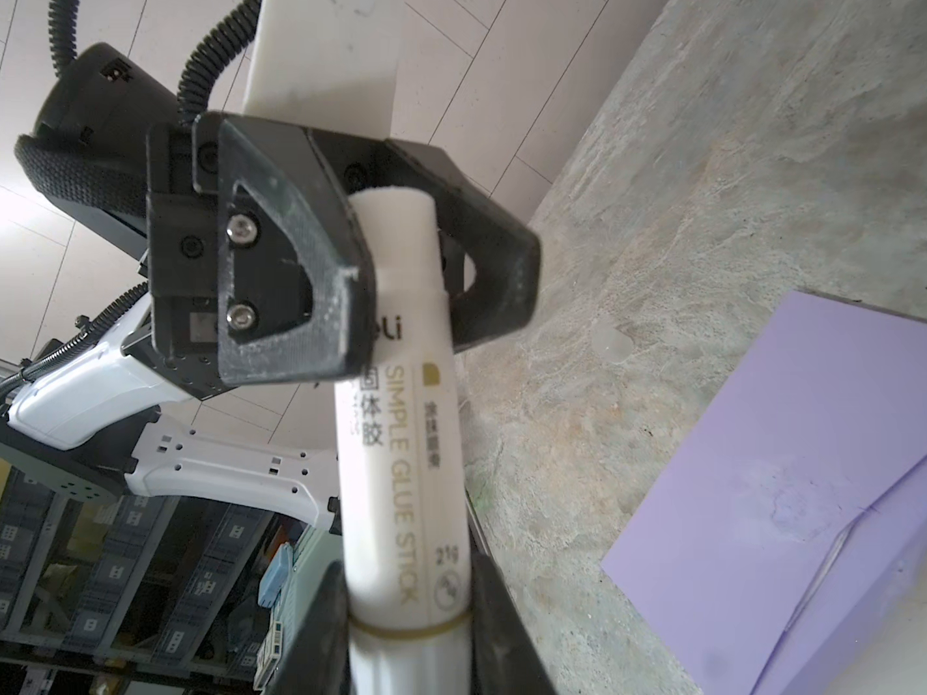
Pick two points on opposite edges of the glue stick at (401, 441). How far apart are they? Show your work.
Real size ≈ 2.3 cm
Edge pixels: (337, 445), (460, 438)
Size in pixels = √((460 − 337)² + (445 − 438)²) = 123 px
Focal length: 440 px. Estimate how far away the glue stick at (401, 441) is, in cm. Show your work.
Distance = focal length × real size / size in pixels = 440 × 2.3 / 123 = 8.2 cm
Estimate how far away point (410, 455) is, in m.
0.08
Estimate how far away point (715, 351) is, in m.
0.33
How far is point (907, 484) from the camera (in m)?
0.22
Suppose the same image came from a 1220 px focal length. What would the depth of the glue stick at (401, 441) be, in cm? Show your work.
Distance = focal length × real size / size in pixels = 1220 × 2.3 / 123 = 22.8 cm
